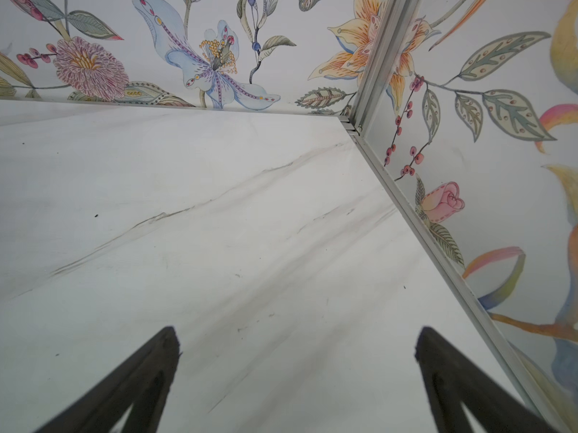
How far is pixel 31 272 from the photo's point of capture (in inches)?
7.93

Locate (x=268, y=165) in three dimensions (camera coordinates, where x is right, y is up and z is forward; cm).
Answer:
(-2.9, 6.9, 33.8)

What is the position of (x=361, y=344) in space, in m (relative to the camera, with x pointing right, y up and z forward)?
(0.061, -0.101, 0.208)

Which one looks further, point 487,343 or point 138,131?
point 138,131

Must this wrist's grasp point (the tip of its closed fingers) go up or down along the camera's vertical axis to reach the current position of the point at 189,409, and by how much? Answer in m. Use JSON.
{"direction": "down", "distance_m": 0.071}

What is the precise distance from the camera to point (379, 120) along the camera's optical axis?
46.8 cm

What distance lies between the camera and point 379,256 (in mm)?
268

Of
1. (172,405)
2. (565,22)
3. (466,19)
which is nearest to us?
(172,405)

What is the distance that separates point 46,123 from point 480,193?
0.560 m

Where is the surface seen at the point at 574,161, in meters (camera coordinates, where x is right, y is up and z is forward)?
(0.262, 0.047, 0.214)

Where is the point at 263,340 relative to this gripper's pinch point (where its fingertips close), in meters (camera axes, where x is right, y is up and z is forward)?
(-0.021, -0.046, 0.101)

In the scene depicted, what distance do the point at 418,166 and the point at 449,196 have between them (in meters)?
0.071

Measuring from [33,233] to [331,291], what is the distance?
0.273m

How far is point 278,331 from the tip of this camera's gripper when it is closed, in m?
0.115

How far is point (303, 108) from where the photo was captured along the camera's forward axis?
485mm

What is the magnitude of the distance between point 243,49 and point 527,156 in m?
0.406

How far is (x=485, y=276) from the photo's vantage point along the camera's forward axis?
0.299m

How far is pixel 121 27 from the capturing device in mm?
337

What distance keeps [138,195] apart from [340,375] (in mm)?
257

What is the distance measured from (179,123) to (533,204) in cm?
45.2

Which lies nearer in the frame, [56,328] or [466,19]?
[56,328]

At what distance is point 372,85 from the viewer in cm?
44.5

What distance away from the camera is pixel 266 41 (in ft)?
1.264

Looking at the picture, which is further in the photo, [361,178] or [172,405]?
[361,178]

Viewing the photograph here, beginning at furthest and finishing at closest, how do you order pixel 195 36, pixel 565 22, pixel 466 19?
1. pixel 195 36
2. pixel 466 19
3. pixel 565 22

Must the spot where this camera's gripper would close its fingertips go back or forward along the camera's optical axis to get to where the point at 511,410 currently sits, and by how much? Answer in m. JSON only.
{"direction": "back", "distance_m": 0.038}

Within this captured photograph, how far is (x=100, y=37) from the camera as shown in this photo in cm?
33.9
